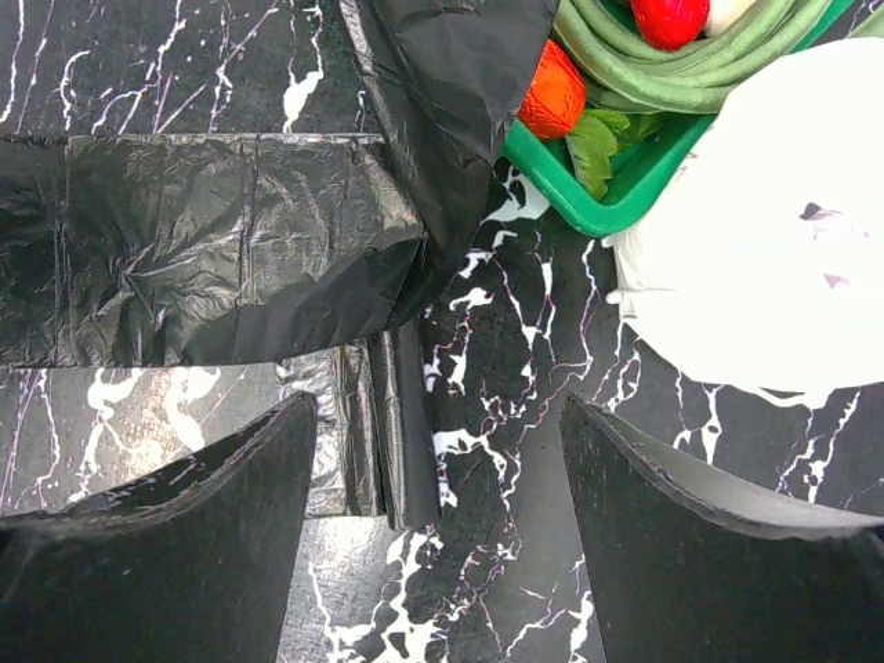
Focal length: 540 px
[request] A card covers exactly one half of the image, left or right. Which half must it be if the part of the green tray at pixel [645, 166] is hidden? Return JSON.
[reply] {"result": "right"}
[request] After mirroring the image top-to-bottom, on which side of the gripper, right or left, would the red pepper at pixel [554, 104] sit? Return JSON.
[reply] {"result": "right"}
